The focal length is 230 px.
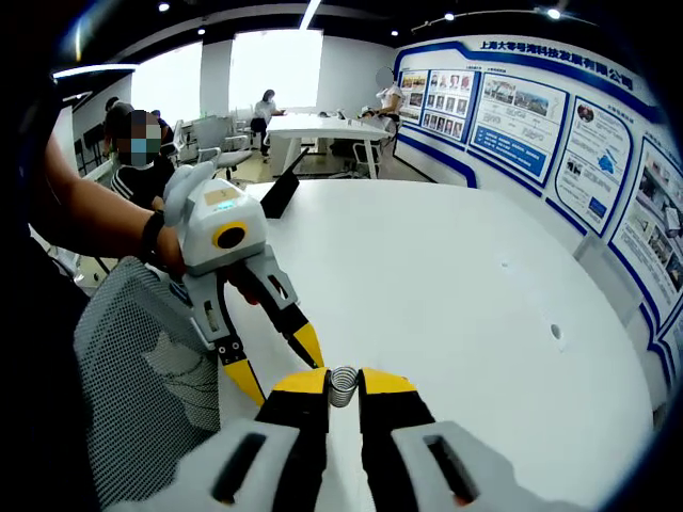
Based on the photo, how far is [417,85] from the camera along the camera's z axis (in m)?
2.880

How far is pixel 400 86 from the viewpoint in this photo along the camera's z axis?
131.37 inches

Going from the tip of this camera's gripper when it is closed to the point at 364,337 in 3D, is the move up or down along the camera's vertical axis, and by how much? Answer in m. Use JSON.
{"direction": "down", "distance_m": 0.039}

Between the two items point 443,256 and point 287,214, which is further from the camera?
point 287,214

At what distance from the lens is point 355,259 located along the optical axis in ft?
1.352

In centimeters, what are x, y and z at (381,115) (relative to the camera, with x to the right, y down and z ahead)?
(40.8, -167.9, 214.9)

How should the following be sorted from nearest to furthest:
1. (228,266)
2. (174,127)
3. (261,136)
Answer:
(228,266)
(174,127)
(261,136)

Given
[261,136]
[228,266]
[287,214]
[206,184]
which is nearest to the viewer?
[206,184]

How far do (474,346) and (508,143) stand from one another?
2.536 metres

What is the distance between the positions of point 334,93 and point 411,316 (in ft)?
15.083

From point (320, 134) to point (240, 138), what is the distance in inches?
45.54

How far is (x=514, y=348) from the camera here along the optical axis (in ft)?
0.925

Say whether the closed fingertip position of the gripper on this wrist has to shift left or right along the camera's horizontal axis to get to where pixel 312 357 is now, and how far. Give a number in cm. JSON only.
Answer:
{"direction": "left", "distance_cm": 3.3}

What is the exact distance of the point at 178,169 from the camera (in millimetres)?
131

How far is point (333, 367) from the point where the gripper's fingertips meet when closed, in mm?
146

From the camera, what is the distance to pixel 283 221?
49.2 cm

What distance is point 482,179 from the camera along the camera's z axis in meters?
2.211

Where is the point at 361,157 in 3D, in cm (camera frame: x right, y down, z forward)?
(16.7, -113.2, 222.4)

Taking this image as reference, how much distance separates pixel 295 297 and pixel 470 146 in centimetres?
304.8

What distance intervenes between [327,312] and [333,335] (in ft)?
0.131

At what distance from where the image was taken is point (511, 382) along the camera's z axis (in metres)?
0.235

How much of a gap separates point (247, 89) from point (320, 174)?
2.556m

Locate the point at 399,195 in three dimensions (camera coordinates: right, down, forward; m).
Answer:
(0.168, -0.209, 0.666)

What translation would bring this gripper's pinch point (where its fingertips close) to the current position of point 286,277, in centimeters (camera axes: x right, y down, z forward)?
(-6.0, -4.8, 8.2)

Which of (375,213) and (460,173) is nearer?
(375,213)

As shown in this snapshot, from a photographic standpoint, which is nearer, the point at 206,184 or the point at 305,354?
the point at 206,184

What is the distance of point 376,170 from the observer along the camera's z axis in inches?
95.53
